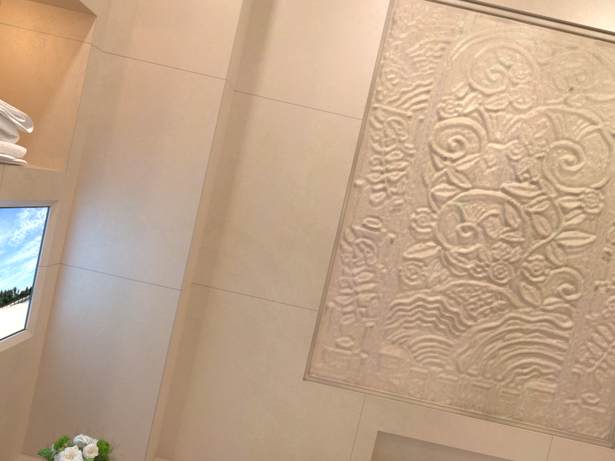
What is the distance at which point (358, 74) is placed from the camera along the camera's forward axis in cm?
171

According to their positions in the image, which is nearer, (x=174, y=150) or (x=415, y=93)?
(x=174, y=150)

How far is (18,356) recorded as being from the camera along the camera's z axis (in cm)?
147

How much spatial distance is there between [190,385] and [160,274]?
424 mm

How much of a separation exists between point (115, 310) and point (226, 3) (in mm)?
965

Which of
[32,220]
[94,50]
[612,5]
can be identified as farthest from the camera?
[612,5]

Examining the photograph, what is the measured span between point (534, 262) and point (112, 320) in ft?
4.46

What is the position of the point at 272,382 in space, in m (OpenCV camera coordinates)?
(-0.12, 0.50, 1.76)

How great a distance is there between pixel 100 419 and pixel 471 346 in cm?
120

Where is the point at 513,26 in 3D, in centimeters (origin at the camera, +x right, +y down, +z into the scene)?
(67, -66, 173)

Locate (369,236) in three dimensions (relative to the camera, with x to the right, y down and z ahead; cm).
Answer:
(21, 2, 176)

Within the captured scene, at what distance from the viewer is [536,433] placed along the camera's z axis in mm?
1771

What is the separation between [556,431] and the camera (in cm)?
179

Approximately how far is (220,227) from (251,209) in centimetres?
12

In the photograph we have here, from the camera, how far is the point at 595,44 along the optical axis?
1728mm

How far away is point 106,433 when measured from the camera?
162cm

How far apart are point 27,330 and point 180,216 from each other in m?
0.53

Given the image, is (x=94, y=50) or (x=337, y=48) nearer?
(x=94, y=50)

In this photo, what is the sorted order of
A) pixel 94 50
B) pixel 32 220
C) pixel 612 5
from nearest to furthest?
pixel 32 220, pixel 94 50, pixel 612 5

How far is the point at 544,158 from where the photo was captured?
5.75ft

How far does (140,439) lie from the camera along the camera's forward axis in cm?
162

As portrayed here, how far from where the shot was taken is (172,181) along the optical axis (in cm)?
158
